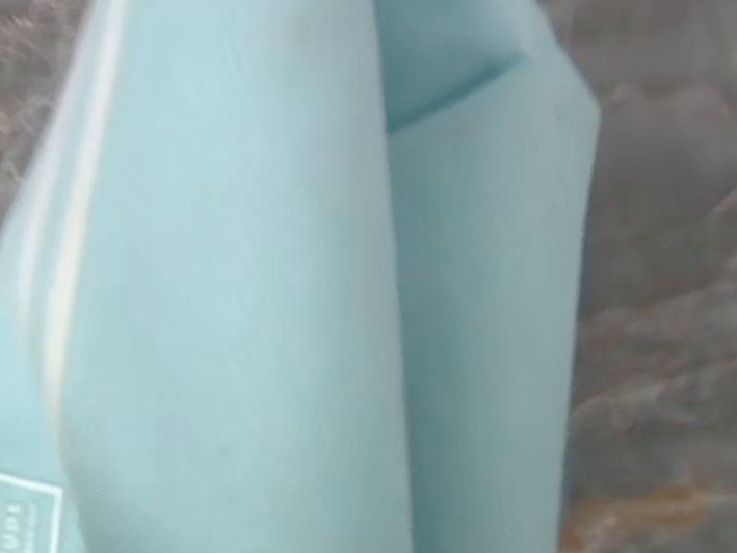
depth reading for the spot at pixel x=692, y=446 (centimetres): 11.5
the spot at pixel x=711, y=334 distance to camera (centimetres): 11.6
depth of the spot at pixel x=619, y=85 (centimetres): 12.2
the spot at pixel x=709, y=150 camera distance (centimetres): 11.9
